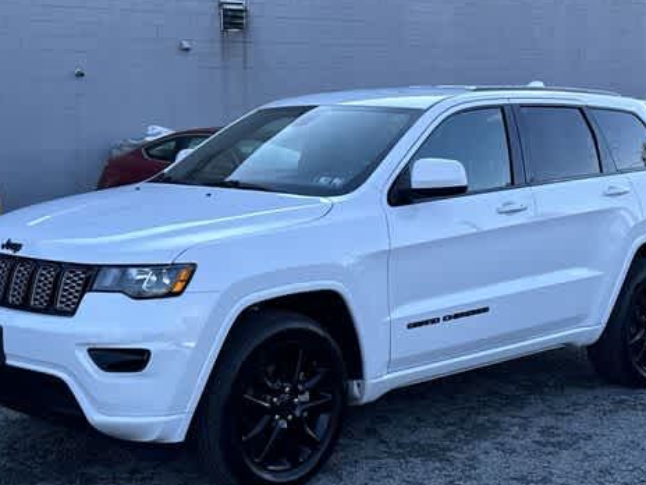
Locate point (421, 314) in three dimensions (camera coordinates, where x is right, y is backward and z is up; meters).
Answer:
(0.46, -5.24, -0.33)

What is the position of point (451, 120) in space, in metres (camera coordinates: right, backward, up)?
(0.66, -5.70, 0.62)

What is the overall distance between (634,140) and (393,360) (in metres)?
2.52

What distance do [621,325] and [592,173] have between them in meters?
0.89

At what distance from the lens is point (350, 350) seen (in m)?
5.14

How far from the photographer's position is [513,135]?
5.98 metres

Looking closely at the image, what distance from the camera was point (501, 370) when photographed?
7055mm

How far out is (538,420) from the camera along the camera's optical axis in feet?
19.7

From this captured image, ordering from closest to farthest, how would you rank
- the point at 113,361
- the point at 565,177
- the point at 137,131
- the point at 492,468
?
1. the point at 113,361
2. the point at 492,468
3. the point at 565,177
4. the point at 137,131

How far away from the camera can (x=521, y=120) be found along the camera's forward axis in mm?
6075

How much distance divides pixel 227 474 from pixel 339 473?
2.24ft

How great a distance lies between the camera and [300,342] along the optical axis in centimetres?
481

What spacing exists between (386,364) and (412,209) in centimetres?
73

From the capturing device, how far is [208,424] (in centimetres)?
455

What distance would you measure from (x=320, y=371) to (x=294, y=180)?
1014mm

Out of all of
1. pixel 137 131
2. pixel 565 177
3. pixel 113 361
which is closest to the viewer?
pixel 113 361

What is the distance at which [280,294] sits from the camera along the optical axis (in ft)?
15.4

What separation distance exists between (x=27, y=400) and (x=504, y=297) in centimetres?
240

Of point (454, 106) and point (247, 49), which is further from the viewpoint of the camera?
point (247, 49)

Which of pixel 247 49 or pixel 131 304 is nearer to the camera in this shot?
pixel 131 304

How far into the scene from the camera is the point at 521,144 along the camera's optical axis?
6.00m

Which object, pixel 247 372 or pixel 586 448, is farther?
pixel 586 448

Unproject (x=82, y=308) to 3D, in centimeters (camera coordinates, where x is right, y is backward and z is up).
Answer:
(-95, -442, -26)
